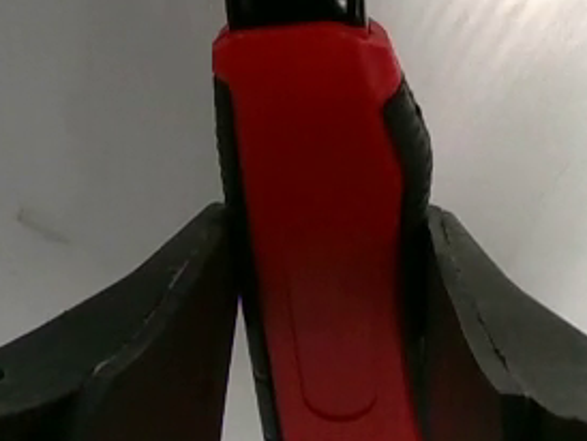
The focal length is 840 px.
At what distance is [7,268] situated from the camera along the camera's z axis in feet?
0.664

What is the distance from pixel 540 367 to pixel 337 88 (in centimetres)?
5.1

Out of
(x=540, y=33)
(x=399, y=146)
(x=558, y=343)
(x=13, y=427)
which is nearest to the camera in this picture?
(x=13, y=427)

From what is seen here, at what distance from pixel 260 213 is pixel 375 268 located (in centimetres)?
2.0

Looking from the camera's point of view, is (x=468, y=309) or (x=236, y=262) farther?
(x=236, y=262)

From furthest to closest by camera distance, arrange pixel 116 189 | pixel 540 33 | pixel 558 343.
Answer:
pixel 116 189
pixel 540 33
pixel 558 343

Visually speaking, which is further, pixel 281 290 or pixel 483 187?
pixel 483 187

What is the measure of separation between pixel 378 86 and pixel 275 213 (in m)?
0.024

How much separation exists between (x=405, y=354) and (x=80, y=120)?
9.1 cm

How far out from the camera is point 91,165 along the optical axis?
0.189 metres

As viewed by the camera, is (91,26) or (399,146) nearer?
(399,146)

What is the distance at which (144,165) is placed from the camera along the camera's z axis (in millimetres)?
188

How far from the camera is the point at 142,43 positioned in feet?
0.578

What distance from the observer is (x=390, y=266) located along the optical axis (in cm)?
12.8

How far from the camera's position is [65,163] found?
7.46 inches

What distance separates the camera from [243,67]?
115mm

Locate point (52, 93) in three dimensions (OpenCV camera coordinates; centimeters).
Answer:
(-5.1, -2.8, 18.3)

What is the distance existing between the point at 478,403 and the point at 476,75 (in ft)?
0.362

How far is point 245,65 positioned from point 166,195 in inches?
3.18

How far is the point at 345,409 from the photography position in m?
0.143

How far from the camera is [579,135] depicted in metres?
0.177

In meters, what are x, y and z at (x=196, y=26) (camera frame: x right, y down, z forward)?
(-0.020, -0.040, 0.173)

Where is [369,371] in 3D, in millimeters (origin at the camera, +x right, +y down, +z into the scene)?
(12, 24, 138)
